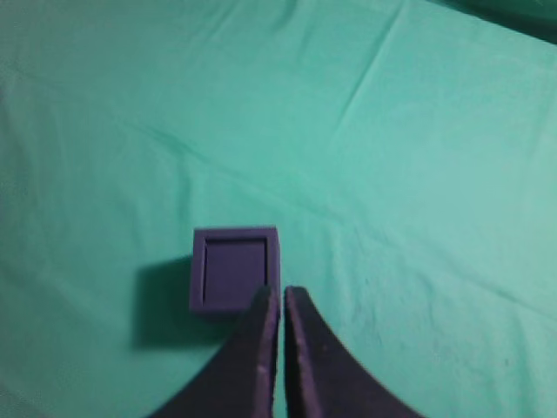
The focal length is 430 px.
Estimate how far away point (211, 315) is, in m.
0.41
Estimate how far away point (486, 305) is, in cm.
45.8
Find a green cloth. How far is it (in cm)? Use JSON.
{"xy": [384, 130], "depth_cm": 55.0}
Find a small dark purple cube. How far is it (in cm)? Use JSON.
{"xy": [235, 261], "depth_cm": 40.8}
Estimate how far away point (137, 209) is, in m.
0.52
